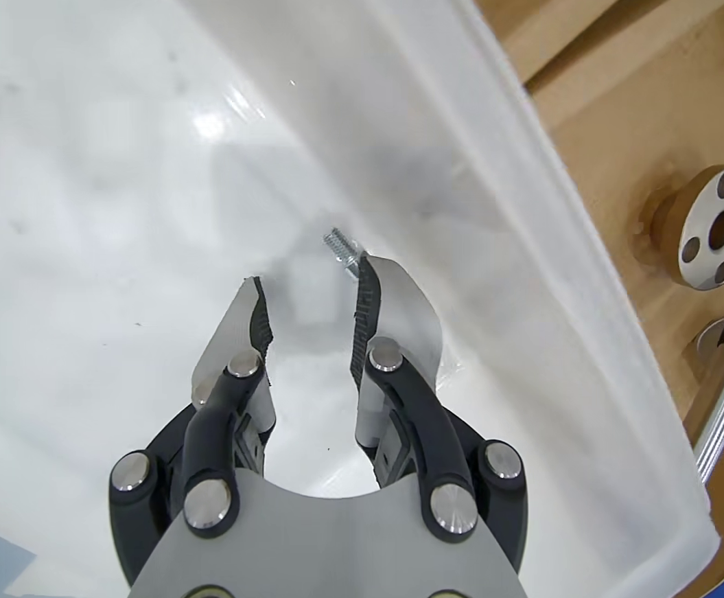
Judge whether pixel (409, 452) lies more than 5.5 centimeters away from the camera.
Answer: yes
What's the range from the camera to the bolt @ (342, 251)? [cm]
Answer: I'd say 14 centimeters.
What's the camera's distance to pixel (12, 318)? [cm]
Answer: Maybe 12 centimeters.
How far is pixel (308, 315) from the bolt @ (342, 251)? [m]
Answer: That's roughly 0.03 meters.
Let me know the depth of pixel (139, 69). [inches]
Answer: About 4 inches from the camera.
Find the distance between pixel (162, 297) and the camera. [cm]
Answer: The camera is 13 centimeters from pixel (162, 297).
